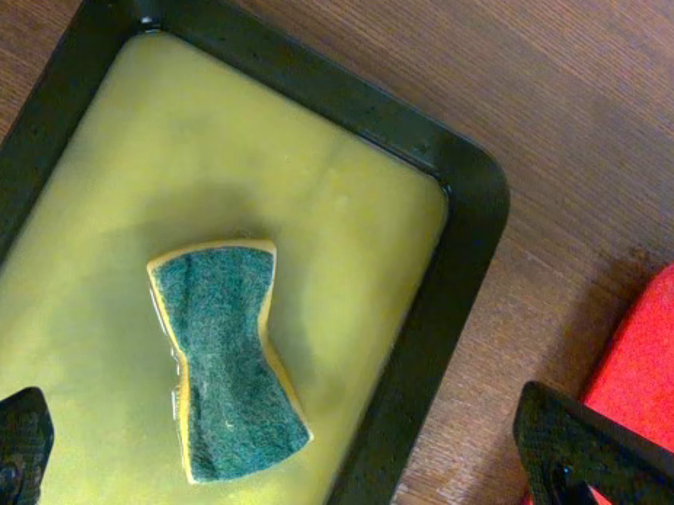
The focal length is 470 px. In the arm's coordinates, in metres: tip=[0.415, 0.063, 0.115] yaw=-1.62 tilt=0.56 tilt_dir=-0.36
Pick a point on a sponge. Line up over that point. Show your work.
Sponge: pixel (245, 431)
Going straight down, the gripper lands at: (239, 346)
Gap right in the picture ≈ 0.004 m
Gap up in the picture ≈ -0.033 m
Picture right, in the arm's axes = (cos(yaw), sin(yaw)) = (cos(-1.62), sin(-1.62)) = (-0.049, -0.999)
Picture up, in the arm's axes = (-sin(yaw), cos(yaw)) = (0.999, -0.049)
Move = gap right · picture right + gap up · picture up = 0.004 · (-0.049, -0.999) + (-0.033) · (0.999, -0.049) = (-0.033, -0.002) m
New position = tip + move = (0.415, 0.063) + (-0.033, -0.002) = (0.382, 0.061) m
Length of the move = √((-0.033)² + (-0.002)²) = 0.033 m
Lined up before moving (within 0.02 m)? 0.033 ≥ 0.02, so no
